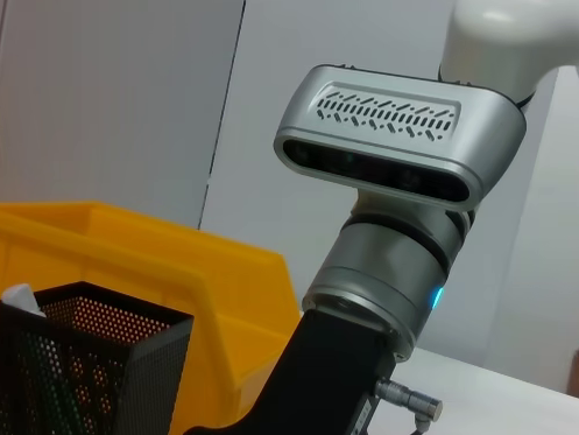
what depth is the point at x=9, y=246 at
In cm, please. -> 48.1 centimetres
what is the distance from camera to the point at x=562, y=135 minus the distance to the point at x=223, y=227
In cm, please. -> 154.3 centimetres
Which has the lower depth value, the point at x=9, y=204 or the point at x=56, y=320? -> the point at x=56, y=320
Kindly provide the distance between the point at x=56, y=320 and the point at x=223, y=227. In cm, please. -> 57.7 centimetres
distance from the point at x=9, y=204 to the point at x=138, y=334? In cm, please. -> 18.9 centimetres
what's the real distance the point at x=181, y=7 to the point at x=9, y=246
In cm, please. -> 41.3 centimetres
Estimate how far from the lens the point at x=138, y=334 is. In cm, please. -> 38.6 centimetres
Guess how far the point at x=181, y=7 is from the lens. In cm, please. -> 79.9 centimetres
